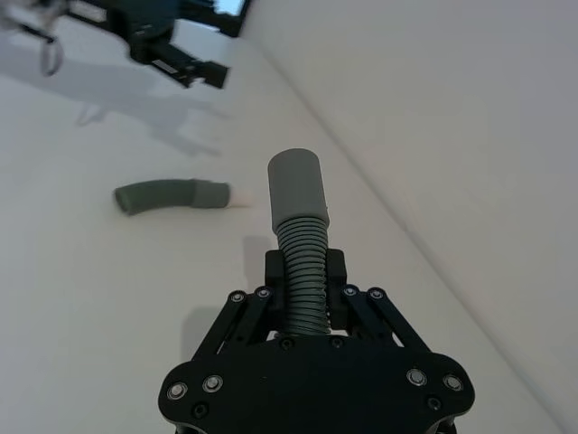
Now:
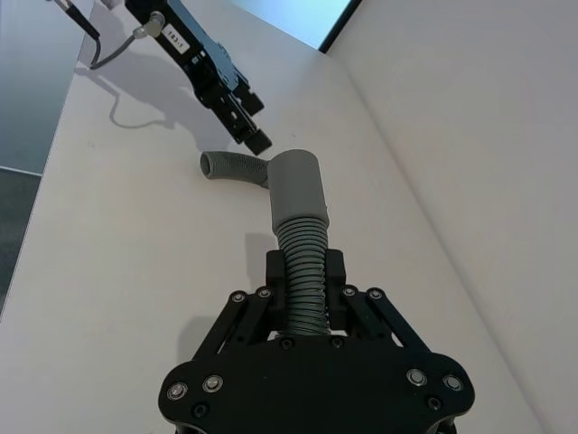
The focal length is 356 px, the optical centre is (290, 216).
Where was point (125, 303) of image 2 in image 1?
[54, 391]
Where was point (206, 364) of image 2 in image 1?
on the gripper
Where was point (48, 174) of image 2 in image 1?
out of view
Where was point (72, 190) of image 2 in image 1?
out of view
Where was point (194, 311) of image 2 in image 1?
[138, 373]
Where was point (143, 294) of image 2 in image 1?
[73, 373]
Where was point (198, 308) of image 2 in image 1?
[142, 369]
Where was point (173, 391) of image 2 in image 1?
on the gripper
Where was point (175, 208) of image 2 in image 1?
[96, 260]
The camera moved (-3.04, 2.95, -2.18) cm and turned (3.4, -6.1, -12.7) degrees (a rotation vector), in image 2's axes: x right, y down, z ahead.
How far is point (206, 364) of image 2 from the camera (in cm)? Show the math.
Same point in image 1: it moves with the camera, so can't triangulate
Depth by eye ≈ 11.5 cm
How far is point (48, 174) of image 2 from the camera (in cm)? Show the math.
Same point in image 1: out of view, so can't triangulate
Depth by eye ≈ 29.6 cm
